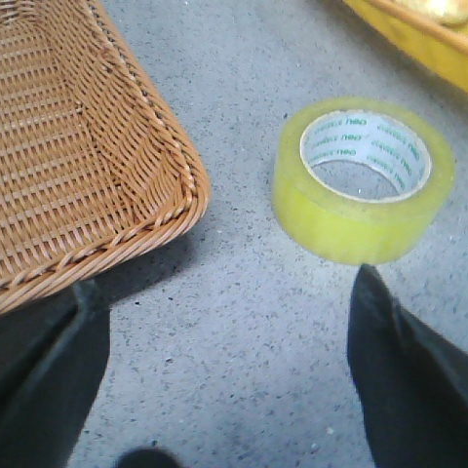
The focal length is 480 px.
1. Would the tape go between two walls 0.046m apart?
No
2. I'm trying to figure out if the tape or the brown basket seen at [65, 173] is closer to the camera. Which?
The tape
